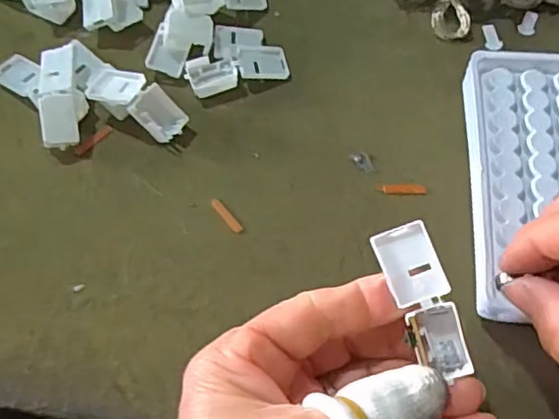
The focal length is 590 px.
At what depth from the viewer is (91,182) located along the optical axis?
295 millimetres

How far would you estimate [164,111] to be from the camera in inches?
11.75

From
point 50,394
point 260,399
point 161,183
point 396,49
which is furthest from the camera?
point 396,49

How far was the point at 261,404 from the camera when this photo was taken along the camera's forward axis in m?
0.186

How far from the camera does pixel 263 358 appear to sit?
197mm

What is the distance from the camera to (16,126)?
1.002 ft

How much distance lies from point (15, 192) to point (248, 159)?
0.385 ft

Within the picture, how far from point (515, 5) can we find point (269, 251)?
0.674 ft

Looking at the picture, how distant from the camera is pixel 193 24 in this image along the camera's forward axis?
31.2 cm

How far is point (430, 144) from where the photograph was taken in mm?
306

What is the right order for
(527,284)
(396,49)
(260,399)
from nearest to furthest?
(260,399), (527,284), (396,49)

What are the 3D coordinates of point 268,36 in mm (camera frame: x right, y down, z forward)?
(-6, -98, 330)

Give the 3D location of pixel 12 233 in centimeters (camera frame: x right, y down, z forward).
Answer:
(-12.8, 1.2, 28.1)

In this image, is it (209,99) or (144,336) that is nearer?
(144,336)

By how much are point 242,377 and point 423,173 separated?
157 millimetres

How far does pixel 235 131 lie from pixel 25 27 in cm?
13.8

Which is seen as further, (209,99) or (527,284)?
(209,99)

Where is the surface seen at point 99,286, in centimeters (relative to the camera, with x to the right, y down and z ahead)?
(-8.5, 3.6, 27.5)

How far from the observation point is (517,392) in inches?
10.27

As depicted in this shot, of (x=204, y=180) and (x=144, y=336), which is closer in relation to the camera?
(x=144, y=336)

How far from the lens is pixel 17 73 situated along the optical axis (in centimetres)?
31.4

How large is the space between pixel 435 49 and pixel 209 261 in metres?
0.174

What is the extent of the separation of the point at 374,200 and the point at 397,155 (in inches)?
1.16
